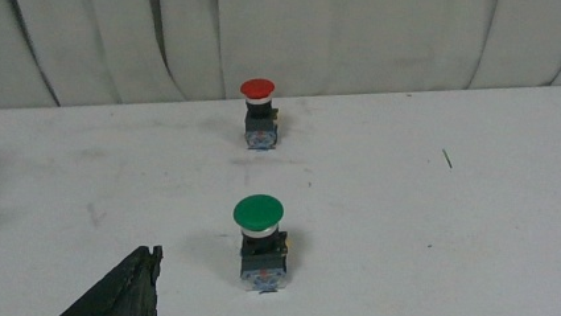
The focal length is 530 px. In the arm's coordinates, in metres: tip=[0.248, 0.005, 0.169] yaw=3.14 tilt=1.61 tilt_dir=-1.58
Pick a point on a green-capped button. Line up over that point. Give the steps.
Green-capped button: at (259, 213)
Spot straight below the gripper: below the picture
Gap right in the picture ~ -0.051 m
Gap up in the picture ~ 0.252 m
Picture right, in the arm's axes = (cos(yaw), sin(yaw)) = (cos(3.14), sin(3.14)) = (-1.000, 0.002)
Picture up, in the arm's axes = (-sin(yaw), cos(yaw)) = (-0.002, -1.000)
Move = gap right * picture right + gap up * picture up = -0.051 * (-1.000, 0.002) + 0.252 * (-0.002, -1.000) = (0.050, -0.252) m
Goal = tip + move = (0.248, 0.005) + (0.050, -0.252) = (0.298, -0.247) m
Distance to move = sqrt(0.050**2 + (-0.252)**2) = 0.257 m
Already lined up (within 0.02 m)? 0.257 >= 0.02, so no
